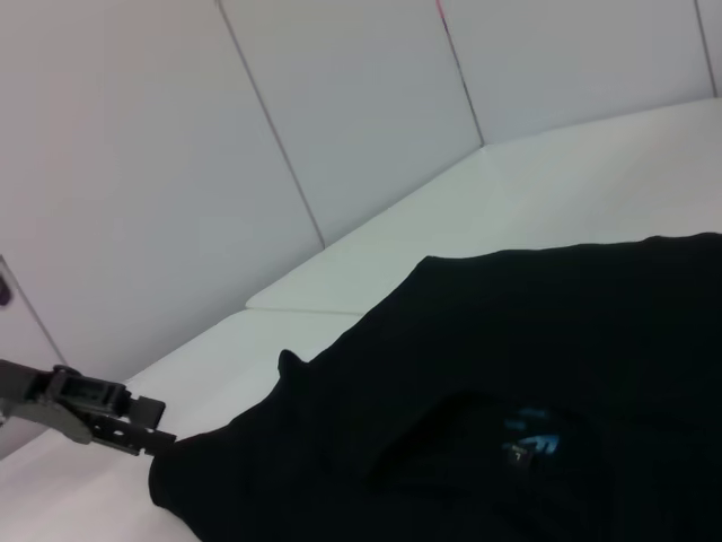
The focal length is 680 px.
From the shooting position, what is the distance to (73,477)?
0.615 m

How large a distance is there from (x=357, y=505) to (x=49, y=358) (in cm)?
55.5

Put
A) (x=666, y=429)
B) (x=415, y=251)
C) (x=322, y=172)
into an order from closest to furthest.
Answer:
(x=666, y=429), (x=415, y=251), (x=322, y=172)

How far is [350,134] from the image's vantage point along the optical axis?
3.424ft

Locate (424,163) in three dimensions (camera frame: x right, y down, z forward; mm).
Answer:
(94, -180, 1131)

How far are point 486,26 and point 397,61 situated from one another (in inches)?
6.02

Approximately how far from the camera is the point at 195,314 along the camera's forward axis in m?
0.916

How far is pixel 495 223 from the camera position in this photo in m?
0.812

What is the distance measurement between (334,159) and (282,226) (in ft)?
0.440

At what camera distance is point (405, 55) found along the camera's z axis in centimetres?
109.6

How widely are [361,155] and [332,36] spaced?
17.8cm

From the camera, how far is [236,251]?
945mm

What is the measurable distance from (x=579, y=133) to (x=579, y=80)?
81mm

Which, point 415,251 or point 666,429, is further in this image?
point 415,251

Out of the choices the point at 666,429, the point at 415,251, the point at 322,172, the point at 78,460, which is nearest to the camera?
the point at 666,429

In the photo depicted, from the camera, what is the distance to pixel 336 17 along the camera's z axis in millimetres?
1021

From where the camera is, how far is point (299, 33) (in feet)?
3.233

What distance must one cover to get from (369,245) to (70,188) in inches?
15.01

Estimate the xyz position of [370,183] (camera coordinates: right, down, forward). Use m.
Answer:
(0.004, -0.138, 1.070)

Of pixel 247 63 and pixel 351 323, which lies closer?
pixel 351 323

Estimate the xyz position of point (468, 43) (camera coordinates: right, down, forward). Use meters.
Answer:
(0.165, -0.375, 1.130)

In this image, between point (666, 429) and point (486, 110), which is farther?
point (486, 110)

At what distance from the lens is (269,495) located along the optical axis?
1.460 feet
